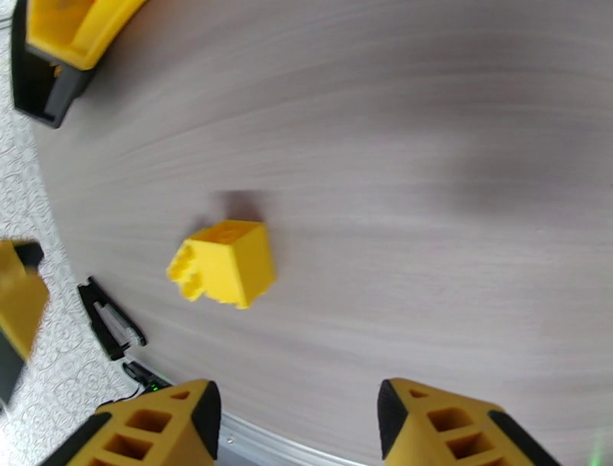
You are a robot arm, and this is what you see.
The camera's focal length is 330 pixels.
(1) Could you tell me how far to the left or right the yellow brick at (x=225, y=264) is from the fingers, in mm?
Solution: Just about 44 mm left.
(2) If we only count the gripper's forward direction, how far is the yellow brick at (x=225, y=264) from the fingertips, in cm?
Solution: I'd say 8.4 cm.
